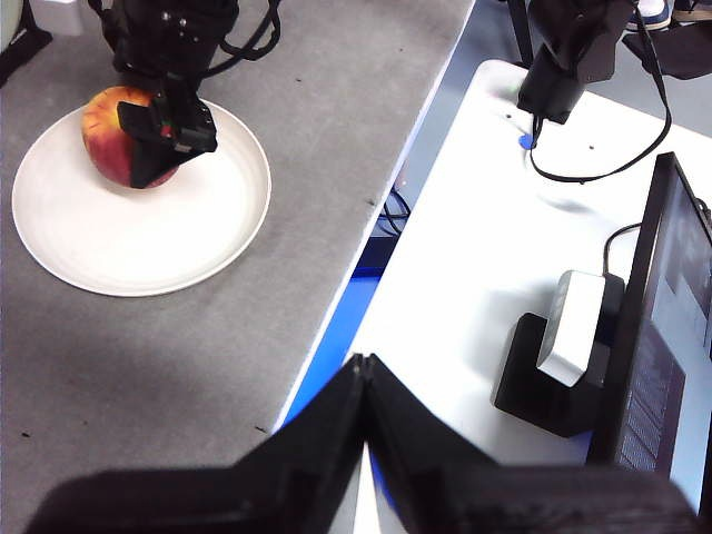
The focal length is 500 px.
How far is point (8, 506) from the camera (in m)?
0.338
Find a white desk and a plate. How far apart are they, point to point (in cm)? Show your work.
White desk: pixel (480, 279), depth ~ 47.2 cm
Plate: pixel (134, 238), depth ~ 42.6 cm
Difference across the image ~ 30.3 cm
Depth difference = 47.2 - 42.6 = 4.6 cm
Straight-line distance = sqrt(difference across the image**2 + depth difference**2) = sqrt(30.3**2 + 4.6**2) = 30.6 cm
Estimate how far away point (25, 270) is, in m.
0.404
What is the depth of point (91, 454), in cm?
36.0
